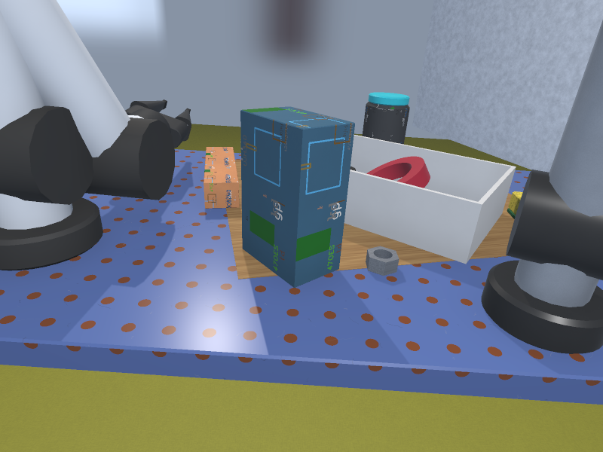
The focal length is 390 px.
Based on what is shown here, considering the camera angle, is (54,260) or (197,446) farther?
(197,446)

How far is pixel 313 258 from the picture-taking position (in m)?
0.397

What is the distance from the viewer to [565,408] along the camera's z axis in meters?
1.300

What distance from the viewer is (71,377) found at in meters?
1.306

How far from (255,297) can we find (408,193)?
0.738ft

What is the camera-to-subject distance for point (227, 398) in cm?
126.3

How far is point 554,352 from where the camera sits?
1.084ft

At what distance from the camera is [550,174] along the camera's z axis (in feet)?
1.049

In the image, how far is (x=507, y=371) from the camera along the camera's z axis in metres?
0.309

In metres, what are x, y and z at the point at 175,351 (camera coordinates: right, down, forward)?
(-0.100, 0.099, 0.311)

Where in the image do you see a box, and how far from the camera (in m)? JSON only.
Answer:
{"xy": [221, 178], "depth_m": 0.563}

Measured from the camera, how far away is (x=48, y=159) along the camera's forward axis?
0.377 m

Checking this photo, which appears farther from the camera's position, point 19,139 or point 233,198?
point 233,198

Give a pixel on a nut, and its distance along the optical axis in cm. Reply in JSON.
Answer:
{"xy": [381, 264], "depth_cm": 42.1}

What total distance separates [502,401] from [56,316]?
55.56 inches

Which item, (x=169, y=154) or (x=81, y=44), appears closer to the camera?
(x=81, y=44)

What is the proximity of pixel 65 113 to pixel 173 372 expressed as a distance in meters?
0.278

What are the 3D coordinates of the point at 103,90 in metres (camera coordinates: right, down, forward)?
(-0.210, -0.144, 0.418)

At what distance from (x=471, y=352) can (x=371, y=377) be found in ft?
0.284
